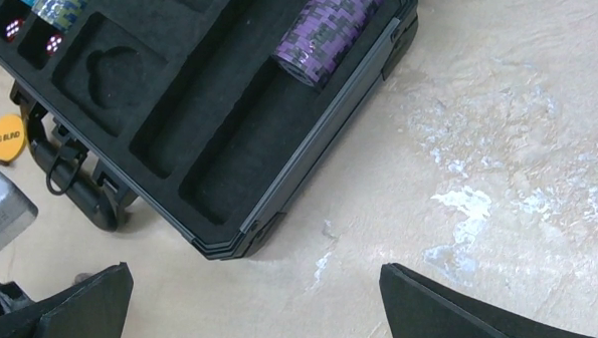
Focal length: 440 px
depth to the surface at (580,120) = 27 cm
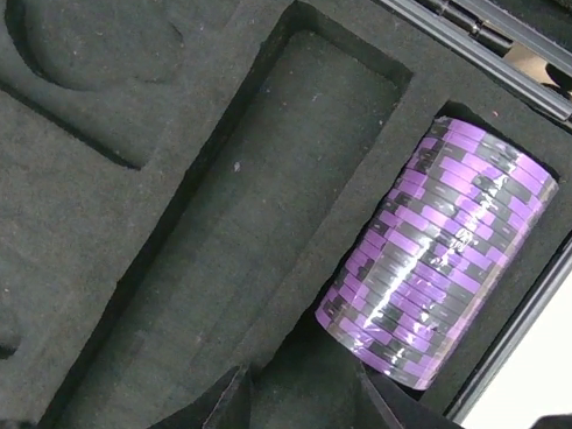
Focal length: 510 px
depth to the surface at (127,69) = 16 cm
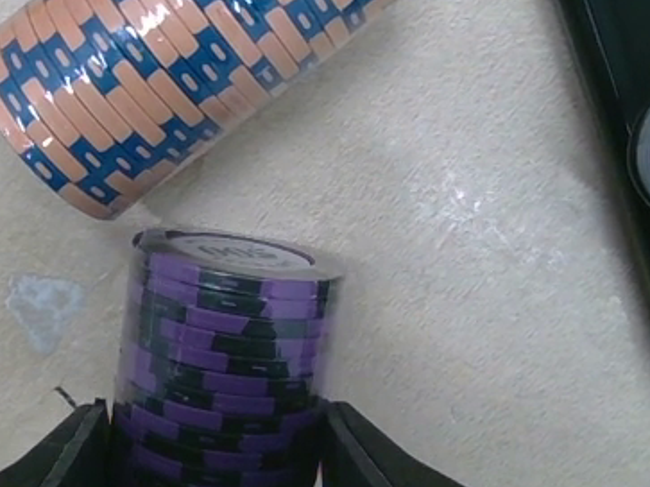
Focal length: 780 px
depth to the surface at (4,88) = 12 cm
